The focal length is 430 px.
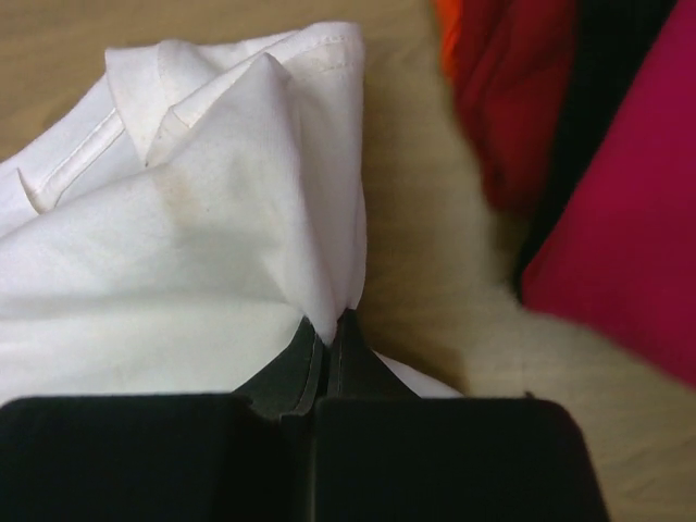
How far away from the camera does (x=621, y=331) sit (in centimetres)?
10.9

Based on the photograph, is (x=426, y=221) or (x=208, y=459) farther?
(x=426, y=221)

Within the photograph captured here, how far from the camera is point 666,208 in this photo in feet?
0.27

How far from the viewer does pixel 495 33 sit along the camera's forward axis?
124 mm

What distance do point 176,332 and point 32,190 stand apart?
3.34 inches

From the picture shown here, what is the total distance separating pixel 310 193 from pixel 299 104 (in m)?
0.03

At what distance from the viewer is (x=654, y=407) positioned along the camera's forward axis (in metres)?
0.16

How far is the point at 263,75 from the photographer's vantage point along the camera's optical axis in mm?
128

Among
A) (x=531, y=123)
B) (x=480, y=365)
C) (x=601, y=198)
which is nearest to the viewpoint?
(x=601, y=198)

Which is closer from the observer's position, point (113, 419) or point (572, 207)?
point (113, 419)

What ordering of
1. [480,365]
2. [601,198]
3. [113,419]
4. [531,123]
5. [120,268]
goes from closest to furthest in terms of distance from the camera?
[113,419], [601,198], [531,123], [120,268], [480,365]

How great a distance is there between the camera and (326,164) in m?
0.13

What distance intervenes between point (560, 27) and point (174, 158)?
0.12m

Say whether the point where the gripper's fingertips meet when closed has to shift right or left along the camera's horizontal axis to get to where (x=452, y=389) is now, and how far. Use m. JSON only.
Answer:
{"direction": "right", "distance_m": 0.045}

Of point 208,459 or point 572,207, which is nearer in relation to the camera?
point 208,459

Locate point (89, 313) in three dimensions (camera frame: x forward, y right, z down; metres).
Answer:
(0.158, -0.097, 0.019)

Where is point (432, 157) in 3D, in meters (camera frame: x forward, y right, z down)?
(0.159, 0.030, -0.040)

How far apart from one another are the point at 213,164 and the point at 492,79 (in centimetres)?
8.8

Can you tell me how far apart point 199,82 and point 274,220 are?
0.189ft

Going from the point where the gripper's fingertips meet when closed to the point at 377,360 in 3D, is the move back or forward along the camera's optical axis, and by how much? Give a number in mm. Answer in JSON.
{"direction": "back", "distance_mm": 51}

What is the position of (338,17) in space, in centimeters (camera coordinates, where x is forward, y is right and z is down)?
(15.6, -0.5, -9.0)

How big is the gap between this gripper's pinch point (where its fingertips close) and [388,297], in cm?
3.1

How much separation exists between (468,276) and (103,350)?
14.2 cm

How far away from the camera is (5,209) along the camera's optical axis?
170 millimetres

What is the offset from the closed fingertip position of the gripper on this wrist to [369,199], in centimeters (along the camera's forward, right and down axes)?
(1.7, 1.3, -4.4)

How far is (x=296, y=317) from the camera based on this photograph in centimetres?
15.0

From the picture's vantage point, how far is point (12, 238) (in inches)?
5.85
